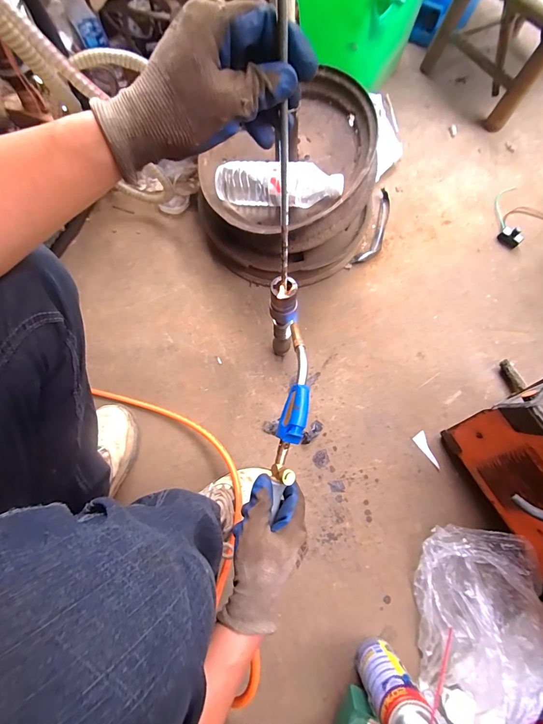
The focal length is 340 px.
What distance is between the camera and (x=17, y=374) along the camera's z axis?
31.8 centimetres

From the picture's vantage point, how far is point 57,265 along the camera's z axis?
357 mm

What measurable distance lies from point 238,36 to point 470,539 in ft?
2.207

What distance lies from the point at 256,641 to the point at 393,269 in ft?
2.298

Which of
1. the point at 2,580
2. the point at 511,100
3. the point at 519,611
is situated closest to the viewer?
the point at 2,580

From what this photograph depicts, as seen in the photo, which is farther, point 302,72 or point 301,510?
point 301,510

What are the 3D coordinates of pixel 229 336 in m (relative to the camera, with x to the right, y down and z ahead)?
(-0.088, -0.054, 0.712)

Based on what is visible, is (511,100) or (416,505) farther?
(511,100)

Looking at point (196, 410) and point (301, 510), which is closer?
point (301, 510)

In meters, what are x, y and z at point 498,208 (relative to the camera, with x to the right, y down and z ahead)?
(0.537, -0.364, 0.812)

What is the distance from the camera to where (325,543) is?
59.9cm

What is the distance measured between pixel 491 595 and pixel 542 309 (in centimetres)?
57.1

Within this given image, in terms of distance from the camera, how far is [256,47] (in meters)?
0.237

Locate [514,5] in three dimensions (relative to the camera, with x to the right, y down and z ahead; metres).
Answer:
(0.516, -0.756, 0.730)

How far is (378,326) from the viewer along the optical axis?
0.720m

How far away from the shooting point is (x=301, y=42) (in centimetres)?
24.0

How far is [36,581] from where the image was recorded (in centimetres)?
12.6

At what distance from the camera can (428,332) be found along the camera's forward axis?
71.6 centimetres

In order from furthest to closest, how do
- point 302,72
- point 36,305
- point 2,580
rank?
1. point 36,305
2. point 302,72
3. point 2,580

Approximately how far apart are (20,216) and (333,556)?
0.629 meters

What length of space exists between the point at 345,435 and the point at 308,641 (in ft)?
1.103

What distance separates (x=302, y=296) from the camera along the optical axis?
732 millimetres

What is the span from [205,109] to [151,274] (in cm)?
55.8
